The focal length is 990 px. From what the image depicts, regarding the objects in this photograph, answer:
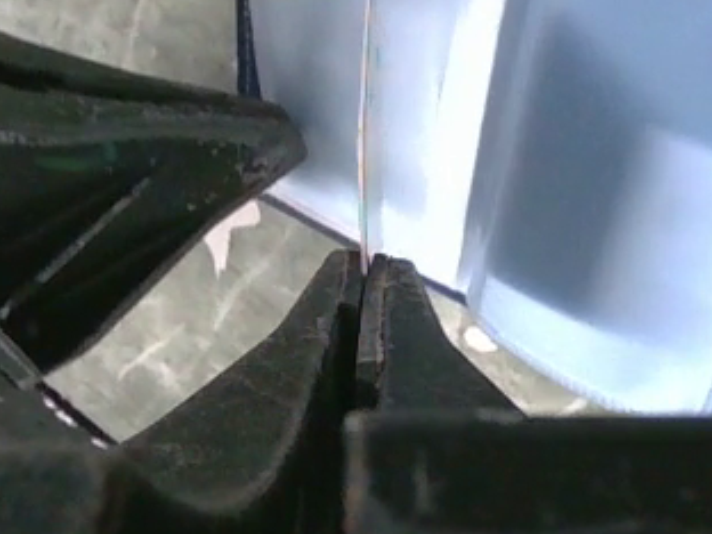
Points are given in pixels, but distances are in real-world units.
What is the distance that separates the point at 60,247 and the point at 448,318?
0.091 metres

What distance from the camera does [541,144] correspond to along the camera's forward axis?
19.5 cm

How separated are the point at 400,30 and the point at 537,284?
6.1 cm

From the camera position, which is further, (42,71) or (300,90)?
(300,90)

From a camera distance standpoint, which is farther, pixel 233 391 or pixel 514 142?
pixel 514 142

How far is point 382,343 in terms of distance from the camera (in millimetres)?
105

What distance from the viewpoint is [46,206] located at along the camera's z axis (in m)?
0.208

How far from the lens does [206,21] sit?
25.6 centimetres

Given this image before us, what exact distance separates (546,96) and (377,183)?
2.07 inches

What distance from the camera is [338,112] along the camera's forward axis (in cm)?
22.6

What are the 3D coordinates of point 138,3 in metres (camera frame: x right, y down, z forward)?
(-0.060, -0.072, 0.269)

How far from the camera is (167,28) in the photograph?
0.870 ft

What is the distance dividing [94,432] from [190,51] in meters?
0.172

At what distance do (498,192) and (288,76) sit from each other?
0.058 metres

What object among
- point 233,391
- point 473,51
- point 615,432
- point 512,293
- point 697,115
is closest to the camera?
point 615,432

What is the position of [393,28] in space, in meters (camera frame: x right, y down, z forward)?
(0.008, -0.050, 0.205)

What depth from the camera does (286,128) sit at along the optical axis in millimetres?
232

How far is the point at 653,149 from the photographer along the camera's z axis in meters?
0.179

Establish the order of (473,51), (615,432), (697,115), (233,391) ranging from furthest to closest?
(473,51) → (697,115) → (233,391) → (615,432)

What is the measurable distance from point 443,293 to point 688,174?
0.250ft

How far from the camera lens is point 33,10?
0.301m

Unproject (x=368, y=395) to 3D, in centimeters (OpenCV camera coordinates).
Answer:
(0.1, 1.1, 9.1)

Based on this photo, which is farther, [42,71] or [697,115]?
[42,71]
